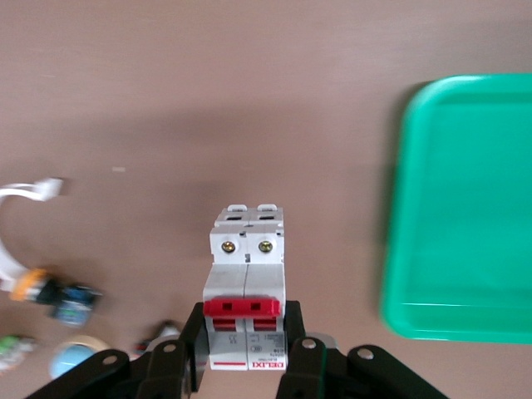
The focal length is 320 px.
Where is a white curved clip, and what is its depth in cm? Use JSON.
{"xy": [45, 189], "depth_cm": 32.6}
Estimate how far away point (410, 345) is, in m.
0.38
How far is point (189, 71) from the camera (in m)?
0.29
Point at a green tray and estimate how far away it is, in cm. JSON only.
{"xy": [459, 268], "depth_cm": 34.0}
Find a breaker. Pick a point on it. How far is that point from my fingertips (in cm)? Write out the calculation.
Where the fingertips would meet: pixel (246, 317), depth ≈ 16.4 cm
Breaker: pixel (244, 291), depth ≈ 13.9 cm
Forward = object depth - fingertip depth = 13.9 - 16.4 = -2.5 cm
Right of the fingertips ≈ 0.1 cm
Down from the fingertips ≈ -2.1 cm
Distance = √(forward² + right² + down²) = √((-2.5)² + 0.1² + (-2.1)²) = 3.3 cm
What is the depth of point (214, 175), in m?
0.33
